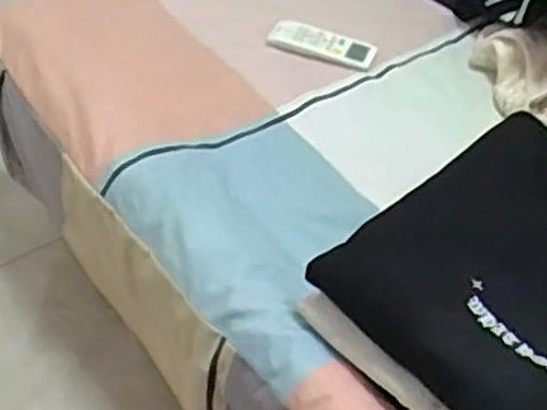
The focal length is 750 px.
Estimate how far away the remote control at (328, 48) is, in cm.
92.5
